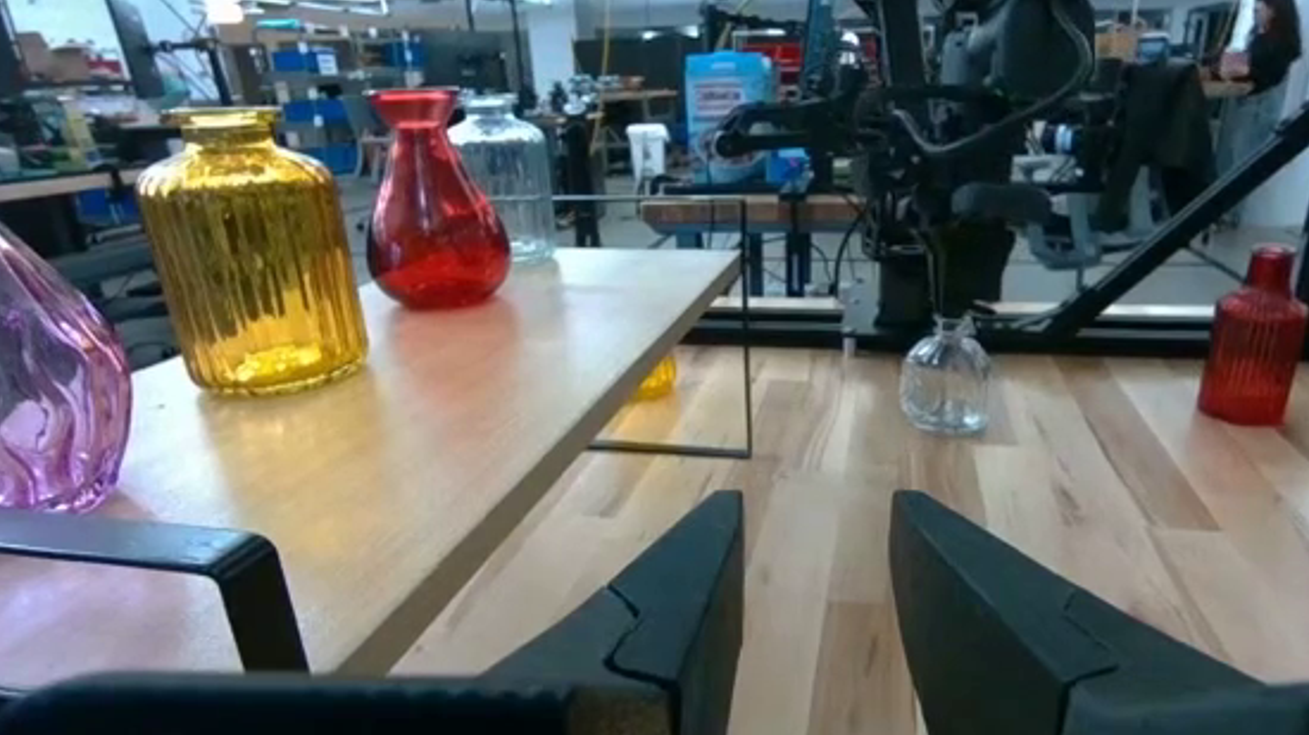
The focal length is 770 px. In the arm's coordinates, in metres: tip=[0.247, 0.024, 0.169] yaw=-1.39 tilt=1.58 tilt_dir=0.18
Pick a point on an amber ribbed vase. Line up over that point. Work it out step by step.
Amber ribbed vase: pixel (236, 198)
Spot straight below the gripper: below the picture
Offset right in the picture ≈ -0.178 m
Offset up in the picture ≈ 0.155 m
Picture right, in the arm's axes = (cos(yaw), sin(yaw)) = (cos(-1.39), sin(-1.39)) = (0.180, -0.984)
Picture up, in the arm's axes = (-sin(yaw), cos(yaw)) = (0.984, 0.180)
Move = offset right × picture right + offset up × picture up = -0.178 × (0.180, -0.984) + 0.155 × (0.984, 0.180) = (0.120, 0.203) m
Target = tip + move = (0.247, 0.024) + (0.120, 0.203) = (0.367, 0.227) m
Distance to move = √(0.120² + 0.203²) = 0.236 m
Lined up before moving (within 0.02 m)? 0.236 ≥ 0.02, so no
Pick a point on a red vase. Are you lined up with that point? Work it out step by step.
Red vase: pixel (436, 241)
Spot straight below the gripper: below the picture
Offset right in the picture ≈ -0.164 m
Offset up in the picture ≈ 0.269 m
Picture right, in the arm's axes = (cos(yaw), sin(yaw)) = (cos(-1.39), sin(-1.39)) = (0.180, -0.984)
Picture up, in the arm's axes = (-sin(yaw), cos(yaw)) = (0.984, 0.180)
Move = offset right × picture right + offset up × picture up = -0.164 × (0.180, -0.984) + 0.269 × (0.984, 0.180) = (0.235, 0.210) m
Target = tip + move = (0.247, 0.024) + (0.235, 0.210) = (0.482, 0.234) m
Distance to move = √(0.235² + 0.210²) = 0.315 m
Lined up (within 0.02 m)? 0.315 ≥ 0.02, so no
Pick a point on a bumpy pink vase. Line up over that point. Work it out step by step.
Bumpy pink vase: pixel (63, 393)
Spot straight below the gripper: below the picture
Offset right in the picture ≈ -0.180 m
Offset up in the picture ≈ 0.077 m
Picture right, in the arm's axes = (cos(yaw), sin(yaw)) = (cos(-1.39), sin(-1.39)) = (0.180, -0.984)
Picture up, in the arm's axes = (-sin(yaw), cos(yaw)) = (0.984, 0.180)
Move = offset right × picture right + offset up × picture up = -0.180 × (0.180, -0.984) + 0.077 × (0.984, 0.180) = (0.043, 0.191) m
Target = tip + move = (0.247, 0.024) + (0.043, 0.191) = (0.290, 0.215) m
Distance to move = √(0.043² + 0.191²) = 0.196 m
Lined up before moving (within 0.02 m)? 0.196 ≥ 0.02, so no
